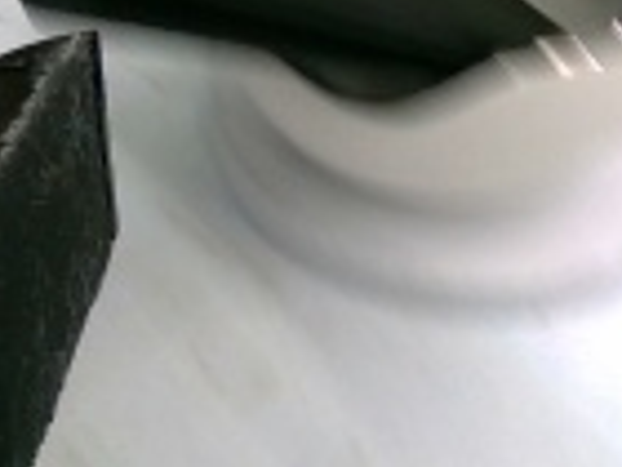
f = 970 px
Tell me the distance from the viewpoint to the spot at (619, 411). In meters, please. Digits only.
0.262
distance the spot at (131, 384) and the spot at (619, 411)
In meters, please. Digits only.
0.130
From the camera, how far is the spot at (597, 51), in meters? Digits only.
0.219
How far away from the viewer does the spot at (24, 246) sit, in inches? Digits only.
3.3
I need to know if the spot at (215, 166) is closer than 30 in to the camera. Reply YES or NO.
YES.
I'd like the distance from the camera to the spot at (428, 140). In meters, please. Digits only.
0.236
